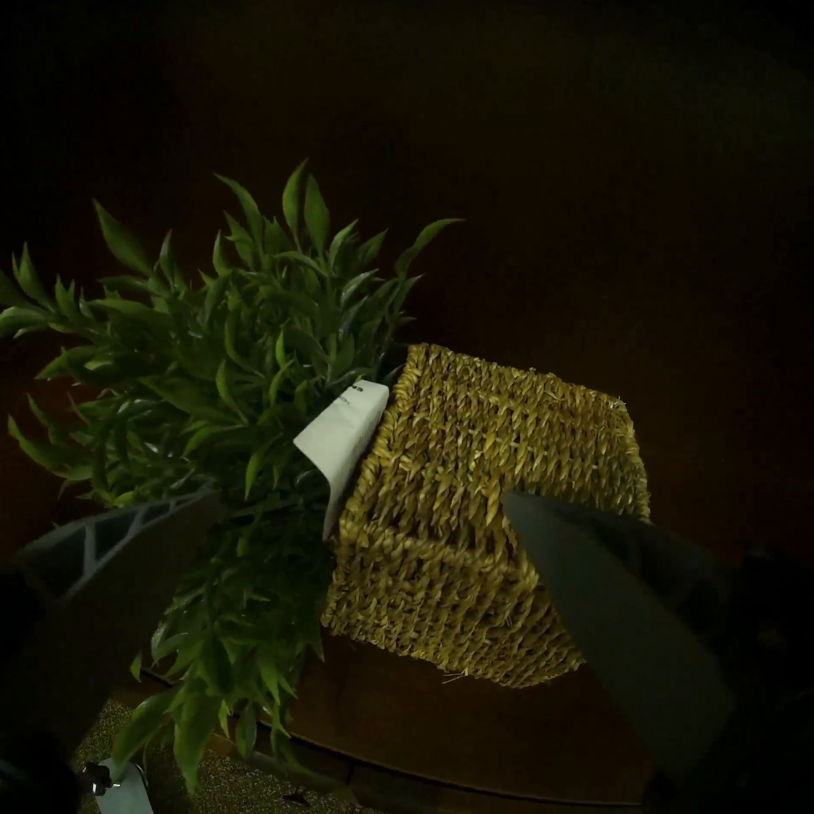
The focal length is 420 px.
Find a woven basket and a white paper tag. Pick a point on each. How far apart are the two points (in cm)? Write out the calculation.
Woven basket: pixel (435, 582), depth: about 15.2 cm
White paper tag: pixel (336, 440), depth: about 14.9 cm
Offset across the image: about 6.5 cm
Depth offset = 15.2 - 14.9 = 0.3 cm
Total distance = sqrt(offset across the image^2 + depth offset^2) = sqrt(6.5^2 + 0.3^2) = 6.5 cm
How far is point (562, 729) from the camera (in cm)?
18.8
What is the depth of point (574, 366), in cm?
33.1
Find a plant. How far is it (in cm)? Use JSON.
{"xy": [206, 378], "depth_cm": 15.0}
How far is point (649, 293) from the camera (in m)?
0.277
